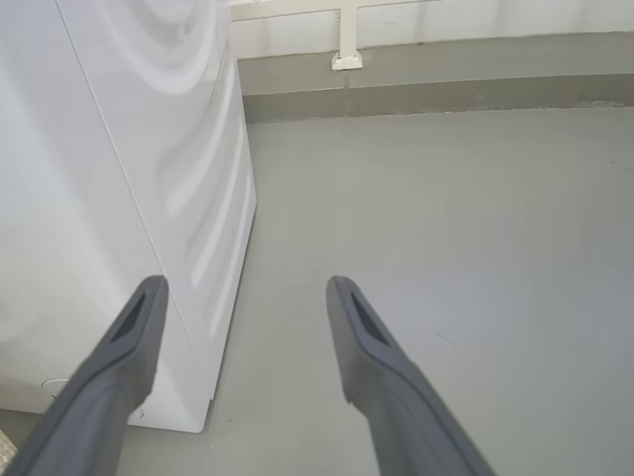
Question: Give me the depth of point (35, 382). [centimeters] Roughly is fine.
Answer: Maybe 35cm.

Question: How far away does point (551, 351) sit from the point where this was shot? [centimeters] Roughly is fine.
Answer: Maybe 51cm.

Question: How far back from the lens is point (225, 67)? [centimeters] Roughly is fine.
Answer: Looks like 47cm.

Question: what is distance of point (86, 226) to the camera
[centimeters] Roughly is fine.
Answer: 20cm, roughly.

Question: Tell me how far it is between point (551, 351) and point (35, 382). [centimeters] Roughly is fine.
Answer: approx 56cm

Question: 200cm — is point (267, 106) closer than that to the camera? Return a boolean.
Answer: True

